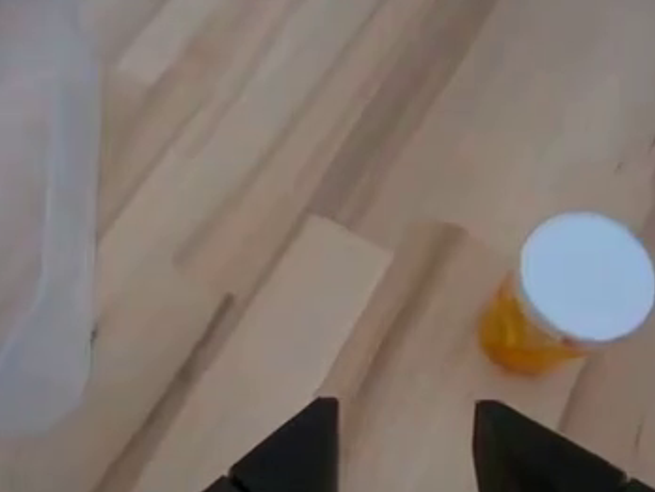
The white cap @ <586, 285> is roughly 4 centimeters across.
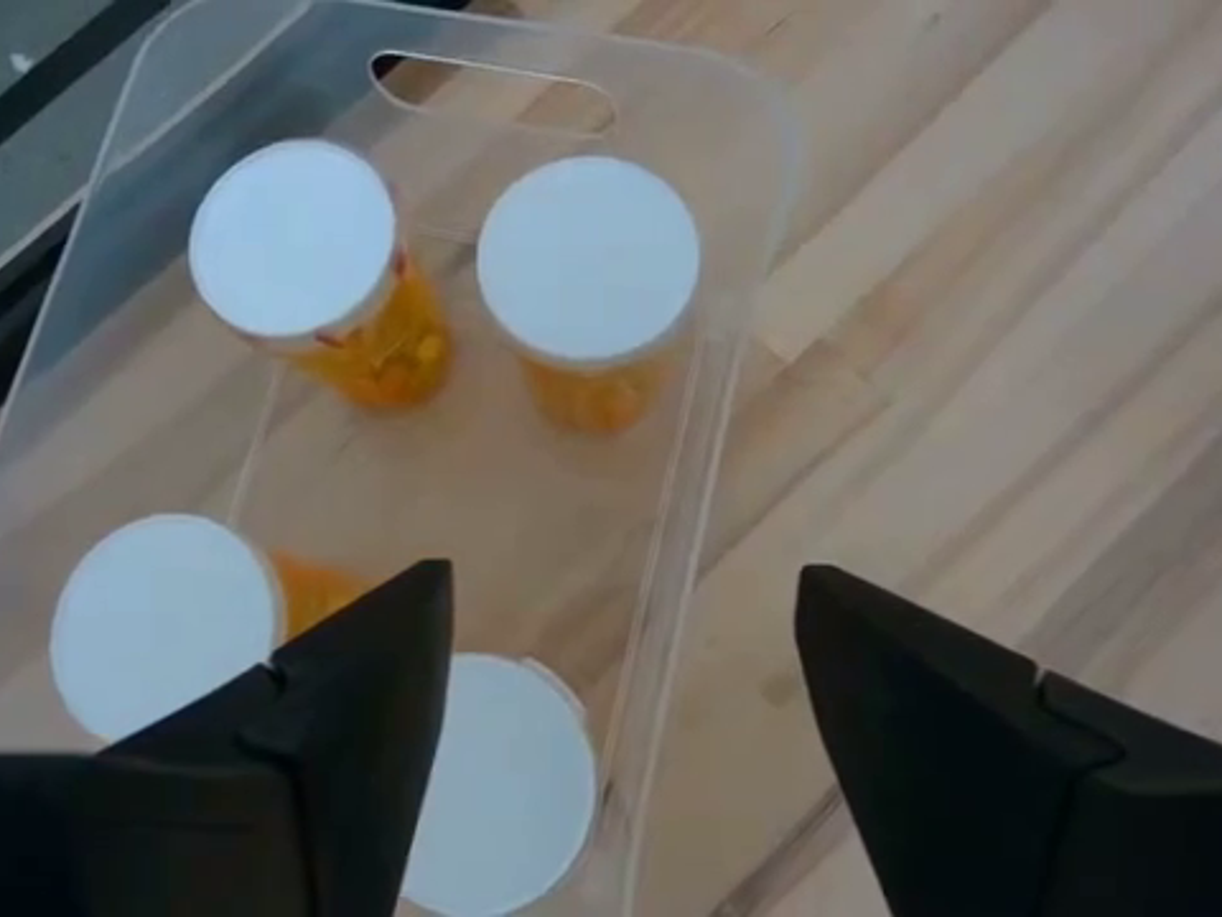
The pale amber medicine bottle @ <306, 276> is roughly 4 centimeters across.
